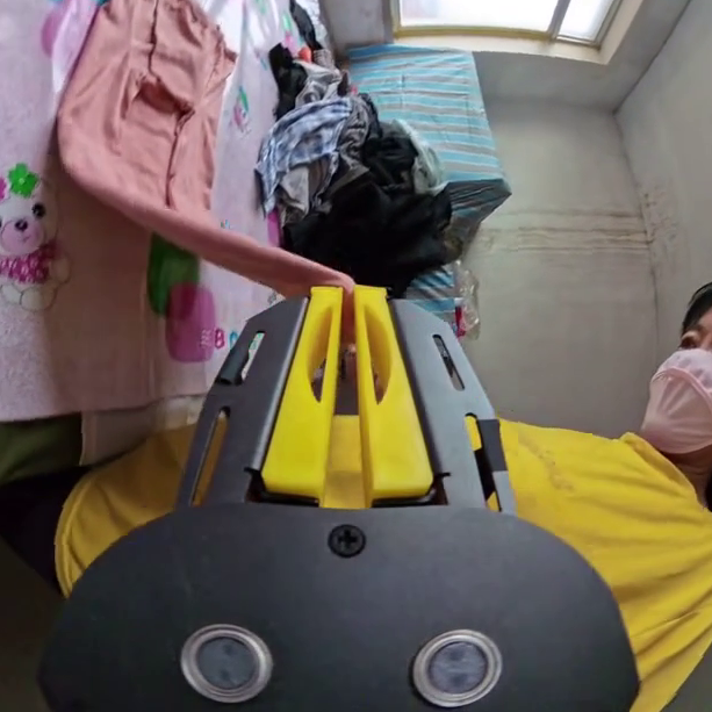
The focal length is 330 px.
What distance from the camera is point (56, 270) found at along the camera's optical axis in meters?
0.222

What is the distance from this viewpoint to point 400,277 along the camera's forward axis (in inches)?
52.82

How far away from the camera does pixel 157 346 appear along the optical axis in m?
0.378

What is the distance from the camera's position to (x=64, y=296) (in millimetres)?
236

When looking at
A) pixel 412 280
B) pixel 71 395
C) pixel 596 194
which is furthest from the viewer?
pixel 596 194

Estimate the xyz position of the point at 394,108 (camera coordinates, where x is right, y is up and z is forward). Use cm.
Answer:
(24.8, 140.8, 151.8)

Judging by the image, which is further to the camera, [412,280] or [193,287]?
[412,280]

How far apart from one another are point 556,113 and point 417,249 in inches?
85.31

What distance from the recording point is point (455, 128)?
58.65 inches

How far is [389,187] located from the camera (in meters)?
1.020

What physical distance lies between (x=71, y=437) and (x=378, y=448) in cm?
35.8

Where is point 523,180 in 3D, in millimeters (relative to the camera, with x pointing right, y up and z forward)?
(1293, 1254, 2031)

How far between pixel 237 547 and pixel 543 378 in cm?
253.6

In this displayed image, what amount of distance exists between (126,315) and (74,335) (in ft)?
0.236

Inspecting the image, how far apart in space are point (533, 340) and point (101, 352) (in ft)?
7.963

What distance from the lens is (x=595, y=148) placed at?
6.197 ft

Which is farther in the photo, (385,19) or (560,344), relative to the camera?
(560,344)

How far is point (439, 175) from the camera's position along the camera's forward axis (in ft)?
3.807

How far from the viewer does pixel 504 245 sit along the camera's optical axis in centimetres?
210.9

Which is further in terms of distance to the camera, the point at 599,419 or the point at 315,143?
the point at 599,419

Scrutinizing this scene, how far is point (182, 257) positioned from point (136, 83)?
0.837 feet

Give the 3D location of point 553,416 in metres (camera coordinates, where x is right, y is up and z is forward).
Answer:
(1.459, -0.497, 2.194)

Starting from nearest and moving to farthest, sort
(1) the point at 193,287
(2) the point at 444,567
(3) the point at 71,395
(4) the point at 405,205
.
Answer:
(2) the point at 444,567, (3) the point at 71,395, (1) the point at 193,287, (4) the point at 405,205
